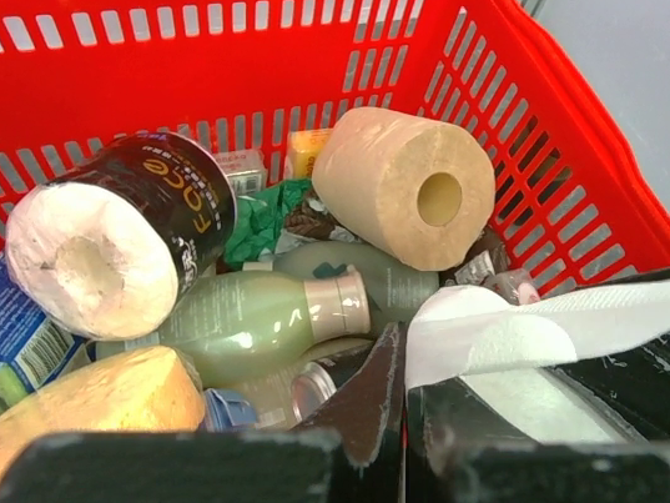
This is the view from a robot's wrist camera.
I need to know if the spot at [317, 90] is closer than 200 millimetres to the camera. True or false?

false

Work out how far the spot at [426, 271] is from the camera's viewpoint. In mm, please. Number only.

412

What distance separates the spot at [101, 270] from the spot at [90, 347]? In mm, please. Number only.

101

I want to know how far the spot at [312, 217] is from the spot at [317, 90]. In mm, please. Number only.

106

